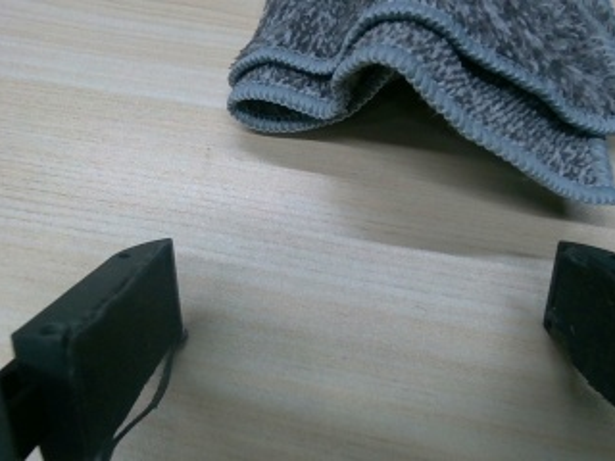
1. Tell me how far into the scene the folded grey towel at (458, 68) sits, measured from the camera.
9.3 centimetres.
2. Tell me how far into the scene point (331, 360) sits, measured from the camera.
9.6 centimetres.
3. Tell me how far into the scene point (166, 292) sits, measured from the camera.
7.7 centimetres.
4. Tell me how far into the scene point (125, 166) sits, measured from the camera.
12.5 centimetres.
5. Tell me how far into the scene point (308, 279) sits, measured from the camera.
10.6 centimetres.
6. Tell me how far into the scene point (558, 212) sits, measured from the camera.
11.2 centimetres.
